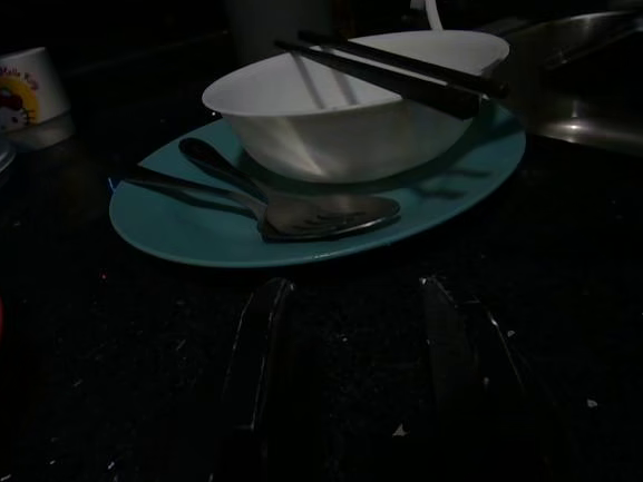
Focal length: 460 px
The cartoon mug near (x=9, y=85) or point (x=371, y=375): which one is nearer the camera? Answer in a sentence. Point (x=371, y=375) is nearer.
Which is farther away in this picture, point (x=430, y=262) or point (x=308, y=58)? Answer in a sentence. The more distant is point (x=308, y=58).
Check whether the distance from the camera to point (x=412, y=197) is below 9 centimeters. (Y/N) N
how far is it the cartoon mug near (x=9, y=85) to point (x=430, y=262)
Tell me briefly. 41.0 centimeters
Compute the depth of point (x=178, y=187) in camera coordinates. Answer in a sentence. Its depth is about 24.2 centimeters.
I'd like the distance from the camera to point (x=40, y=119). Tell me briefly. About 41.5 centimeters from the camera.
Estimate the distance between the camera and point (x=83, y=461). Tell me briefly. Approximately 12.6 centimeters.
